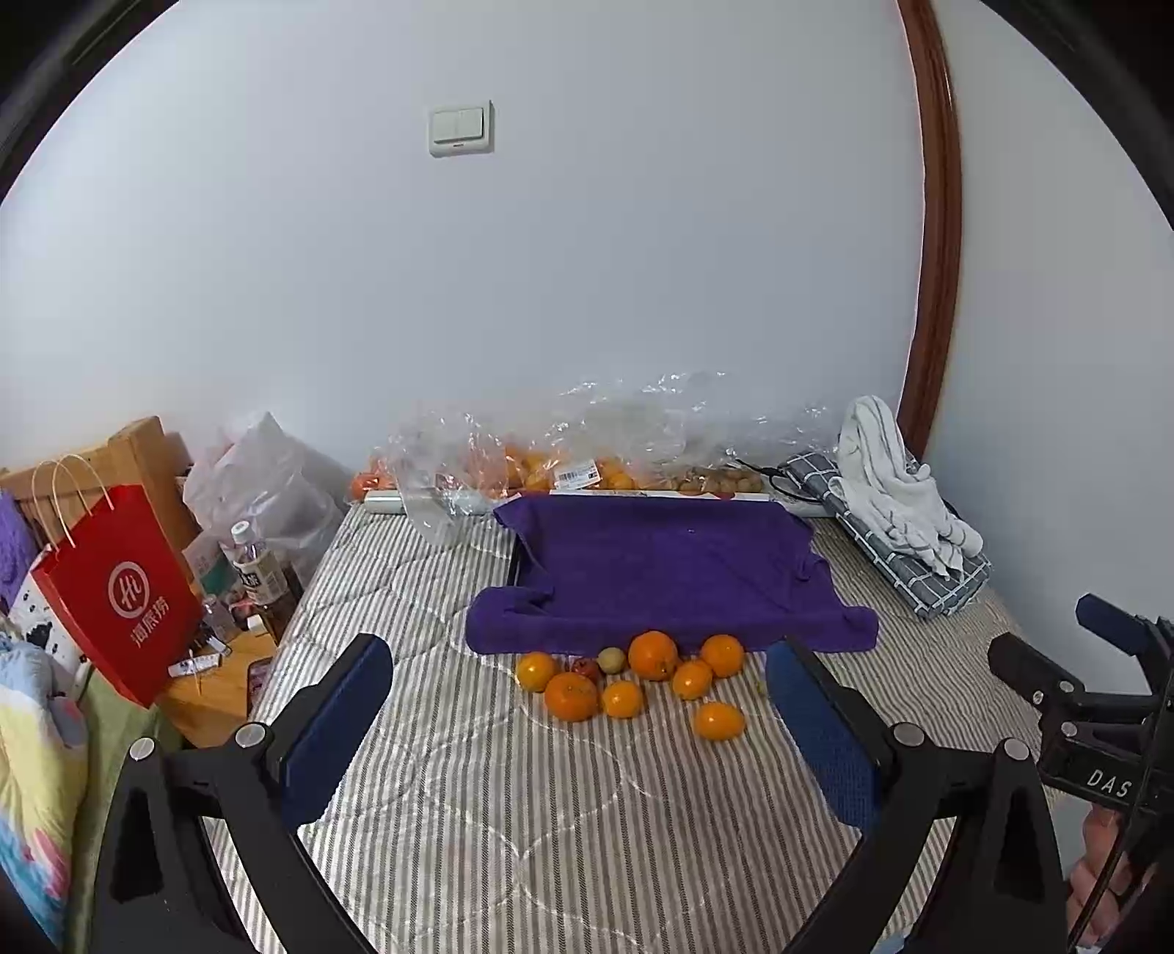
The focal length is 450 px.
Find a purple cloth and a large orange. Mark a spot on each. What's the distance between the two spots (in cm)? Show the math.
Purple cloth: pixel (617, 568), depth ~ 48.0 cm
Large orange: pixel (654, 657), depth ~ 34.6 cm
Gap across the image ~ 5.9 cm
Depth gap = 48.0 - 34.6 = 13.4 cm
Distance = sqrt(gap across the image**2 + depth gap**2) = sqrt(5.9**2 + 13.4**2) = 14.6 cm
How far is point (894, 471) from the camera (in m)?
0.478
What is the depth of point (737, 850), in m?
0.228
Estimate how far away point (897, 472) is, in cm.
47.2
